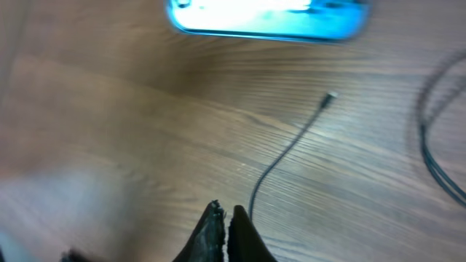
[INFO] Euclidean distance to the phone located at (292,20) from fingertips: 37 cm
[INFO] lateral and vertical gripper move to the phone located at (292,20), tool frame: 10 cm right; 7 cm up
